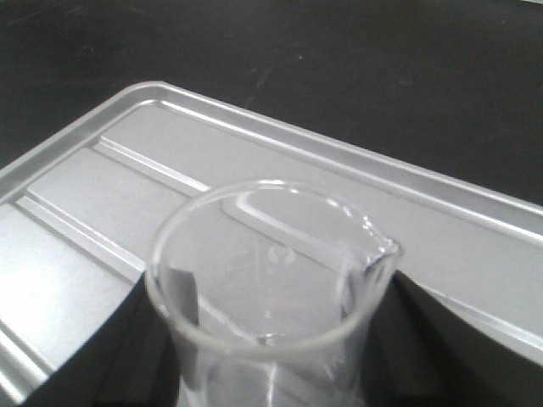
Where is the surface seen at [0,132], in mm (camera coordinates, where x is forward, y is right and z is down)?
(252, -161, -34)

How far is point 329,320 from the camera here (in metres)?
0.129

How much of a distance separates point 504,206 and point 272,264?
0.100 metres

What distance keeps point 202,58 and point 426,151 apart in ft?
0.560

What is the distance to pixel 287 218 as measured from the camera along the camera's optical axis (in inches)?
7.50

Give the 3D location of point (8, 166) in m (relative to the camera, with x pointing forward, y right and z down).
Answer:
(0.220, -0.137, -0.012)

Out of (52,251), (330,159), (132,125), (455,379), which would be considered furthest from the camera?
(132,125)

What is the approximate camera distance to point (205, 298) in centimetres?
14.6

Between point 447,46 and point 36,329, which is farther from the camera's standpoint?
point 447,46

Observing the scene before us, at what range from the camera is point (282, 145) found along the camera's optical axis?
0.221 meters

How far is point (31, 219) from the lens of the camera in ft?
0.632

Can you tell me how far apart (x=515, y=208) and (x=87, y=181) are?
0.195 metres

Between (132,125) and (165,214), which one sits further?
(132,125)

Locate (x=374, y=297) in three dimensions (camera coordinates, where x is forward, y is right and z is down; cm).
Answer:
(9.5, 2.3, 2.4)

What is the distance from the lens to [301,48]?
29.7 centimetres

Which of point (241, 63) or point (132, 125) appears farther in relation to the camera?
point (241, 63)

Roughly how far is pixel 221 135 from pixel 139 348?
157mm

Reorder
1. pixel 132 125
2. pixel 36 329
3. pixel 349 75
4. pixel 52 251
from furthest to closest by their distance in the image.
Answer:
pixel 349 75
pixel 132 125
pixel 52 251
pixel 36 329

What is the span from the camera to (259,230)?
0.185m

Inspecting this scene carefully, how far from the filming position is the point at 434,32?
0.983ft

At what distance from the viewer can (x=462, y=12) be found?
0.318 meters

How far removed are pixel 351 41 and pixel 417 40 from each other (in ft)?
0.149

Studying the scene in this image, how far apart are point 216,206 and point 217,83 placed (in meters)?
0.111
